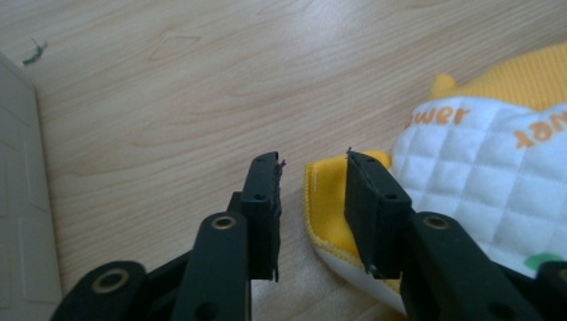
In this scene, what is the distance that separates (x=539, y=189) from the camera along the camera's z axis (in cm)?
8.4

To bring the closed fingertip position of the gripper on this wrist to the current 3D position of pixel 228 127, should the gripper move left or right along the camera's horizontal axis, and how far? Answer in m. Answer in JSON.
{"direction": "left", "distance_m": 0.036}

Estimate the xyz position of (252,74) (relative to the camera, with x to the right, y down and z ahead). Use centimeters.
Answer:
(-1.7, -4.6, 15.3)

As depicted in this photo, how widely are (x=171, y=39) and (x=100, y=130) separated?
0.068 m

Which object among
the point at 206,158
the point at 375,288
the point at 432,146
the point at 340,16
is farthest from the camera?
the point at 340,16

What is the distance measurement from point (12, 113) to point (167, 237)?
91 millimetres

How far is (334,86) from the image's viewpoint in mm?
145

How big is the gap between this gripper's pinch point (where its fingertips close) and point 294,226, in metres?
0.019

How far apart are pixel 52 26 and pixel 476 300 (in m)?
0.255

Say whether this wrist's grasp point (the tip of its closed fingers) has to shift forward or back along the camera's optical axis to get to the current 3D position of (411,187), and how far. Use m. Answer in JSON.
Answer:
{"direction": "back", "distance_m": 0.019}

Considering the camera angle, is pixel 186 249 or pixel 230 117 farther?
pixel 230 117

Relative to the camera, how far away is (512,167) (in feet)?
0.291

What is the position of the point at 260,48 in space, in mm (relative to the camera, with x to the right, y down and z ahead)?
(-13, -62, 161)

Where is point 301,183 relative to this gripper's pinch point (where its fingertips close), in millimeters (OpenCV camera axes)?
(-2, 2, 9)

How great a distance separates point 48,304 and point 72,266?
17 millimetres

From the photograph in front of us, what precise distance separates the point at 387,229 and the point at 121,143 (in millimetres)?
127

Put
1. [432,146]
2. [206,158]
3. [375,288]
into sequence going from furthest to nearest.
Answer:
[206,158] > [432,146] > [375,288]

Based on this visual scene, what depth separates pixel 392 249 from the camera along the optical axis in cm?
7.2

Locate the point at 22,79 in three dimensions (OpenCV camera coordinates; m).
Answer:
(-0.136, -0.042, 0.150)

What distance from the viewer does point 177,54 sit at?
0.165 meters

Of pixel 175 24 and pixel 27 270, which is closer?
pixel 27 270

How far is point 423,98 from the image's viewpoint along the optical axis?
137mm

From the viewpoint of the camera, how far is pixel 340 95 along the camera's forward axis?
14.2 cm

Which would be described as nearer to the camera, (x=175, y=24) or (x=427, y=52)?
(x=427, y=52)

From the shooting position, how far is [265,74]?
152 millimetres

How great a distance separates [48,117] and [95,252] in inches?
3.33

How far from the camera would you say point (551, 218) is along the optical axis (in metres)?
0.081
